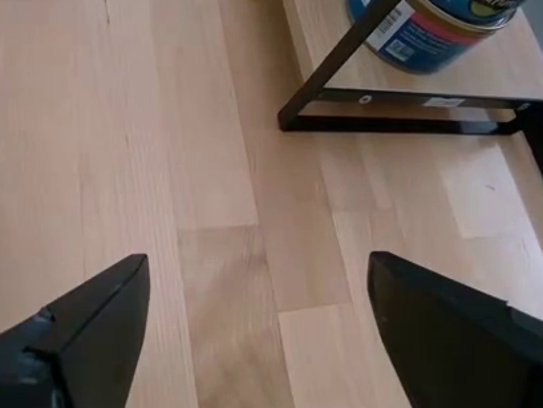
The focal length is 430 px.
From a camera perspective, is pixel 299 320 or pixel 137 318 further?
pixel 299 320

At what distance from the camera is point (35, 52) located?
0.223m

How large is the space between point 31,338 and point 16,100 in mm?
191

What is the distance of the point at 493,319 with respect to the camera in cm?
7.5

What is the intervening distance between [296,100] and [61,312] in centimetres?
20.0

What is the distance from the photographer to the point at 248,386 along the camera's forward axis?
20.9 centimetres

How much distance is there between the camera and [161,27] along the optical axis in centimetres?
26.2

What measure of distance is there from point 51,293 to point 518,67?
32.1 centimetres

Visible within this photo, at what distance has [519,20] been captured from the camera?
331 millimetres

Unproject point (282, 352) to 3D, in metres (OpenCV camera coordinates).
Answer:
(0.005, 0.075, 0.221)

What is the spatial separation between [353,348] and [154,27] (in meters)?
0.220

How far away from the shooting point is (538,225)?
32.9 centimetres

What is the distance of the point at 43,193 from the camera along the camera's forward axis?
0.654 ft

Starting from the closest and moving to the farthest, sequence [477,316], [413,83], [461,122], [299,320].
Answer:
[477,316]
[299,320]
[413,83]
[461,122]

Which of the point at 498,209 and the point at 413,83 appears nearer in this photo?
the point at 413,83

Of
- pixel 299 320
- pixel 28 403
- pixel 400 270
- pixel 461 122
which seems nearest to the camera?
pixel 28 403

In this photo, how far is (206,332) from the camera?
209 millimetres

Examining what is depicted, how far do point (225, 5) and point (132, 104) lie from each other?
10.5 cm

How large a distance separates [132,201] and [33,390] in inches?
6.78

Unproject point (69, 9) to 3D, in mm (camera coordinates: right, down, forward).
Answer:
(-119, -115, 241)

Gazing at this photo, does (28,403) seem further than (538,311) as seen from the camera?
No

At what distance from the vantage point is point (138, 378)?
189mm

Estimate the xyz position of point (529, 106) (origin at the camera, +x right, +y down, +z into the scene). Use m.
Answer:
(0.173, -0.066, 0.315)
